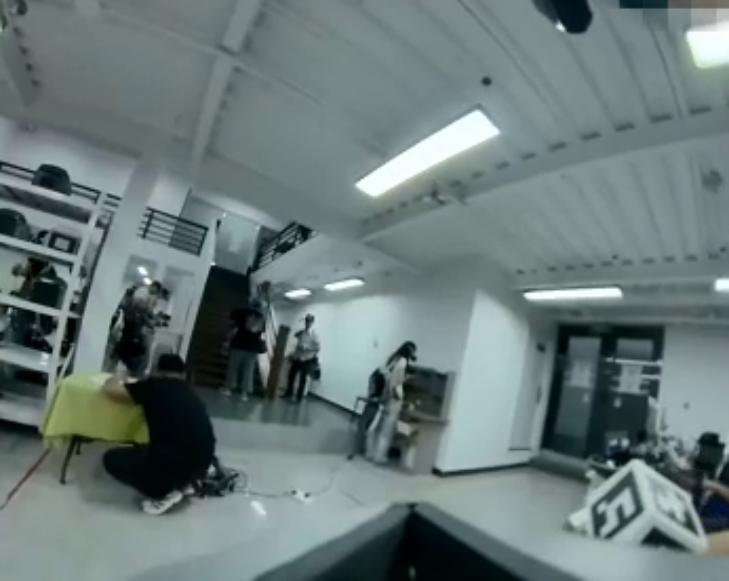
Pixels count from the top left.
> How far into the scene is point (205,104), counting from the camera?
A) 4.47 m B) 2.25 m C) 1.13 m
B
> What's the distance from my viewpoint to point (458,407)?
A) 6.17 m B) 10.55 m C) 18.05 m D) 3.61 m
D
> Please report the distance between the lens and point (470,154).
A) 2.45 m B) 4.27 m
A
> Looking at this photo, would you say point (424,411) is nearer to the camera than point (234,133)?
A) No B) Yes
A
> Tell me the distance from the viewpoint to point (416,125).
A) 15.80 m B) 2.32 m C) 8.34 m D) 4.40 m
B
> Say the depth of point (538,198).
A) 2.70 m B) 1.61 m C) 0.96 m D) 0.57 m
A
